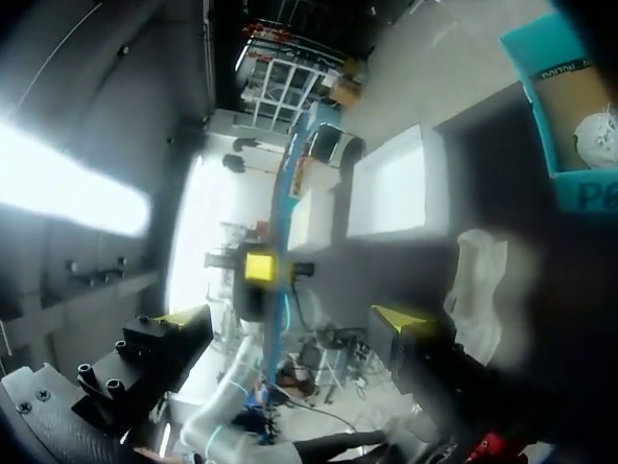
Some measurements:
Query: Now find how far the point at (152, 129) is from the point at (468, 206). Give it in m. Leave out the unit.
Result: 4.30
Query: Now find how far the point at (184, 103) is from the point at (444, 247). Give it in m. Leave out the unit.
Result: 4.84
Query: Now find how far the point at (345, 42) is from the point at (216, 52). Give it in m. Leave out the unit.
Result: 2.32
